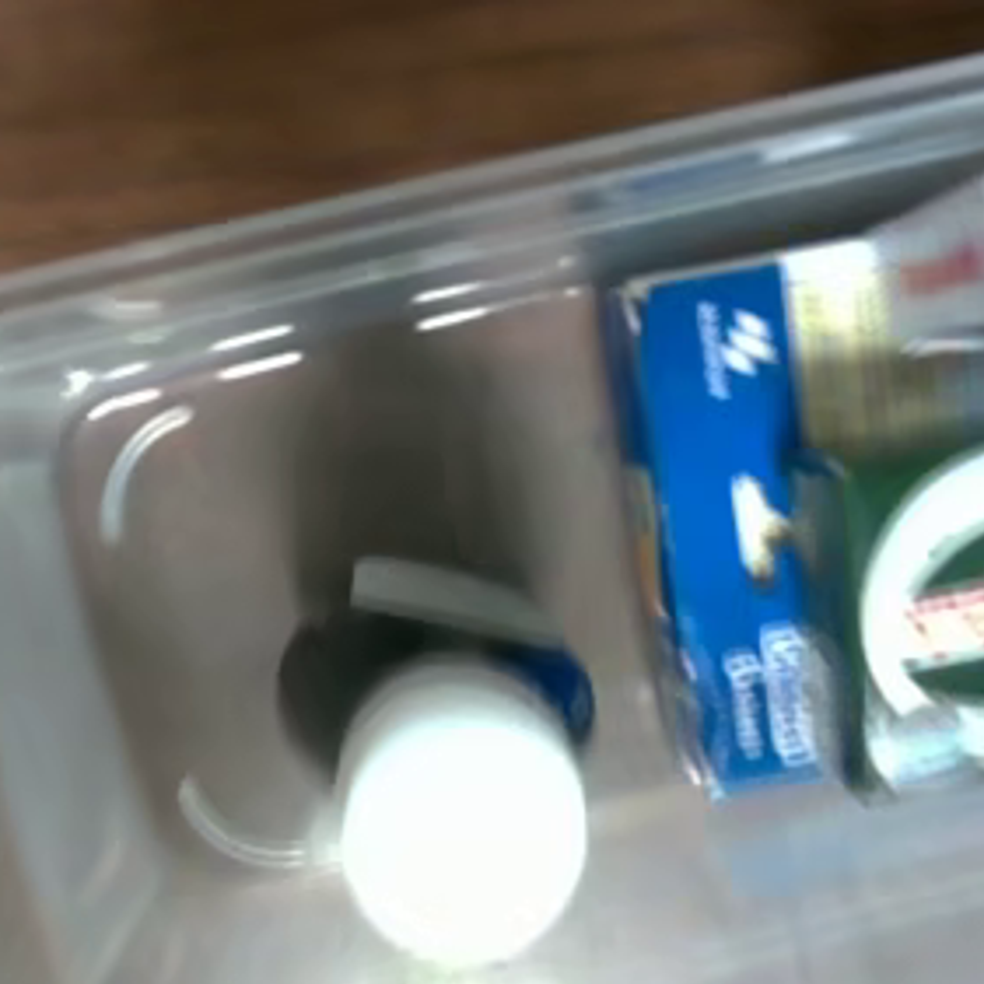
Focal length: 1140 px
What's the minimum gripper opening that fits around the blue package (millimeters)? A rough figure will do. Answer: To fit around the blue package, the fingers should spread 28 mm.
Length of the blue package (longest side) (millimeters)? A rough figure will do. Answer: The estimated length of the blue package is 99 mm.
What is the depth value of the blue package (millimeters)? A rough figure will do. Answer: As far as I can tell, the blue package is 209 mm from the camera.
Estimate depth: the container. I need it in millimeters. A rough figure will do. Answer: The camera is separated from the container by 236 mm.
For the log: distance between the container at (82,456) and the blue package at (698,327) (millimeters)? A rough figure will do. Answer: A straight line from the container at (82,456) to the blue package at (698,327) would be 127 mm long.
